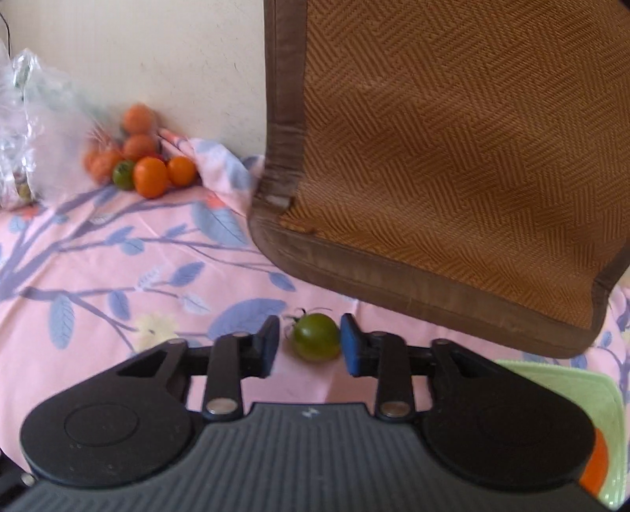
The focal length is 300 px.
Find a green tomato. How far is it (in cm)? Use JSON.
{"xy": [317, 337], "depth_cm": 15.3}
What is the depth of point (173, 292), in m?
0.183
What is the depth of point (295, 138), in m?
0.241
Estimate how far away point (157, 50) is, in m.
0.222
